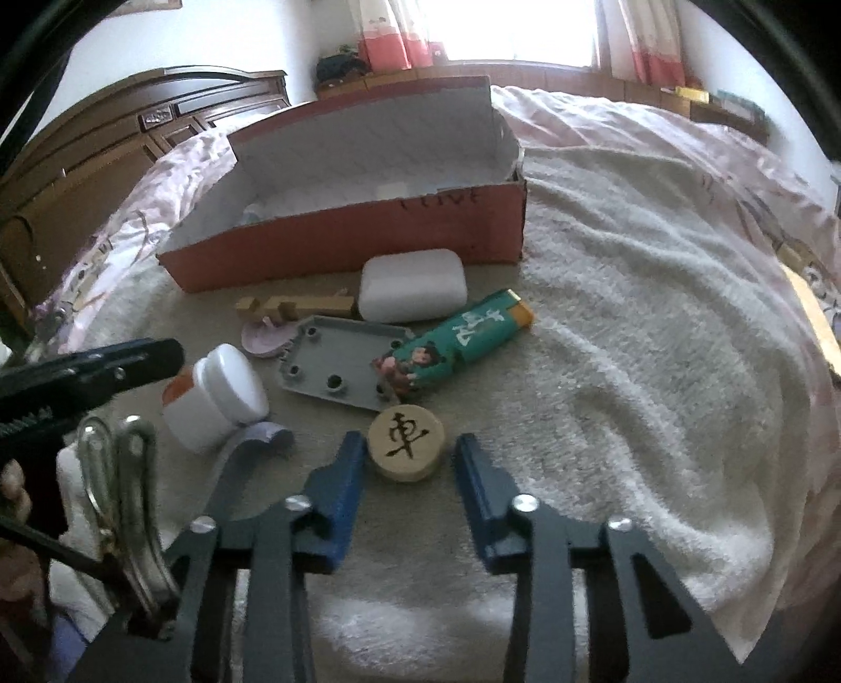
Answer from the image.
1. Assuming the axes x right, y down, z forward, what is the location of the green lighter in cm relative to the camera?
(2.7, -1.1, 14.0)
